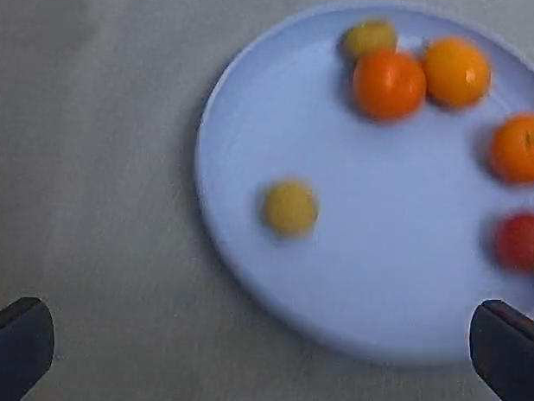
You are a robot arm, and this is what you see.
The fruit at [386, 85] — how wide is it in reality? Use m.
~0.038 m
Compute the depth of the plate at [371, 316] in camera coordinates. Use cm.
~27.8 cm
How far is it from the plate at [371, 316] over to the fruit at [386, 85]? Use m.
~0.114 m
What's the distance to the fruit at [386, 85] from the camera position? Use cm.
~31.7 cm
